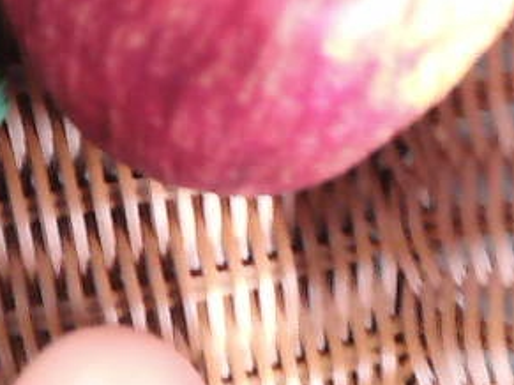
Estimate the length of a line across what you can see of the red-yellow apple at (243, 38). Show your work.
Actual size ≈ 6.0 cm
Endpoints: (18, 38), (495, 38)
Size in the image = 495 - 18 = 477 px
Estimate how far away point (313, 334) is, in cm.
16.2
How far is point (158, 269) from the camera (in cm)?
15.7
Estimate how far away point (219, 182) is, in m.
0.110
